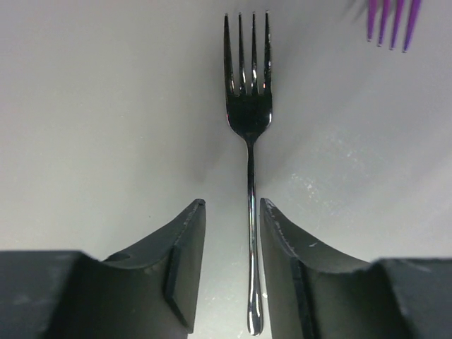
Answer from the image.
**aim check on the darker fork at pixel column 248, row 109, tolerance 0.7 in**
Nope.

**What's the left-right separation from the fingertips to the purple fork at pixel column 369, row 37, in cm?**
right by 6.3

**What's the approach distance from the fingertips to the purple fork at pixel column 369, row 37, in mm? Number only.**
47

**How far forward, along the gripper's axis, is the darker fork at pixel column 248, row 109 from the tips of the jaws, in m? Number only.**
0.034

